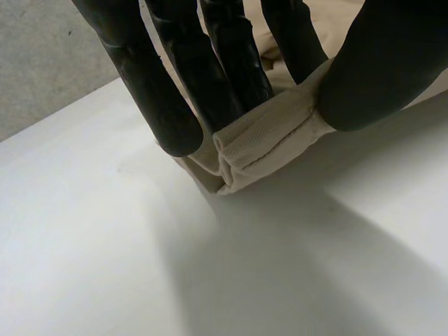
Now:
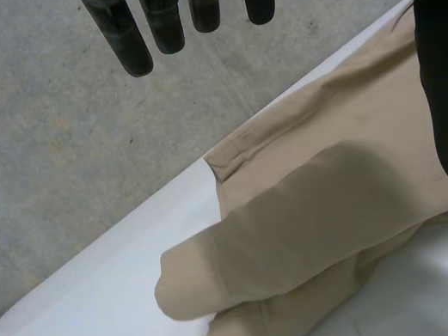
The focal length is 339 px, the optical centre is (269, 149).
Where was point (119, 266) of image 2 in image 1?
[55, 149]
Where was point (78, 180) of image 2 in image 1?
[5, 63]
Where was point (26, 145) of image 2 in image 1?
out of view
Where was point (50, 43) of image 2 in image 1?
out of view
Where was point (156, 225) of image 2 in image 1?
[95, 117]
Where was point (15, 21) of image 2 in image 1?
out of view
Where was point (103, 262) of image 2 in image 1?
[36, 146]
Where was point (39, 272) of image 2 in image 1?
out of view
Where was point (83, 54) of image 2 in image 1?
out of view
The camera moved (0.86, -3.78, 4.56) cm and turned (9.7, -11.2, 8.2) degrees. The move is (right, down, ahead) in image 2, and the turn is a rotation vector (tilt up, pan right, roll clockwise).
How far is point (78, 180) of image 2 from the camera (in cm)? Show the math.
In image 1: (5, 63)
Lens distortion: small
Without the rotation = (5, 63) rotated by (-9.7, 11.2, -8.2) degrees = (98, 157)
Parallax in y = 157 - 180 = -23 px
Pixels from centre = 157 - 149 = 8 px
Depth = (focal length × move down - pixels from centre × move ahead) / parallax = (339 × (-3.78) - 8 × 4.56) / (-23) = (-1281.42 - 36.48) / (-23) = -1317.9 / (-23) = 57.3 cm
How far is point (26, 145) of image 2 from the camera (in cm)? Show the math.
In image 1: out of view, so can't triangulate
Depth by eye ≈ 54.0 cm
